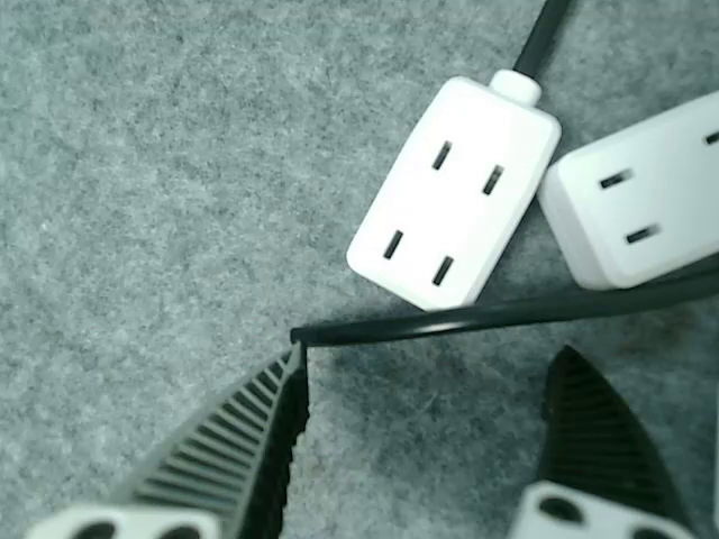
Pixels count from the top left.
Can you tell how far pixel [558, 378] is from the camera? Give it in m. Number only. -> 0.105
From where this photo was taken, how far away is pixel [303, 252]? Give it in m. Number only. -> 0.134
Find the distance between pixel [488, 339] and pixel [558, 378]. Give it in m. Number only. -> 0.023
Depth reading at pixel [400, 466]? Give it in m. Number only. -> 0.129
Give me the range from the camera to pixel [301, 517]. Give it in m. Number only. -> 0.134
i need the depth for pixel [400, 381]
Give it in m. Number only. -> 0.129
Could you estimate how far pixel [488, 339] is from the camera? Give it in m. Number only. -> 0.126
